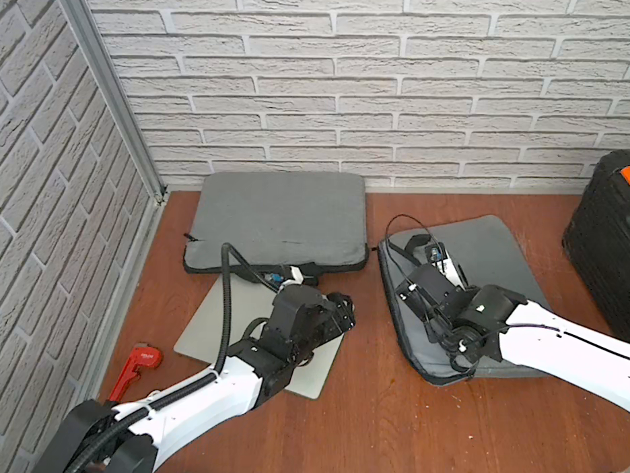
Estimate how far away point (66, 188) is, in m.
0.894
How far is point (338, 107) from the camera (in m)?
1.095
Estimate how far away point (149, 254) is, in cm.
112.0
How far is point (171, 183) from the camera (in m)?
1.264
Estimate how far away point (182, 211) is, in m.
1.203
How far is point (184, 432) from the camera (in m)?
0.504
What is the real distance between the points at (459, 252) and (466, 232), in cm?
7.2
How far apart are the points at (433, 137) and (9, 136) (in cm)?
82.0
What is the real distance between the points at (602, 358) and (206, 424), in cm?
42.6
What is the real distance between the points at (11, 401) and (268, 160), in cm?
70.7
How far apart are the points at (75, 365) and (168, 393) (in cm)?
55.6
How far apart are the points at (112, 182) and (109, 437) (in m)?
0.774
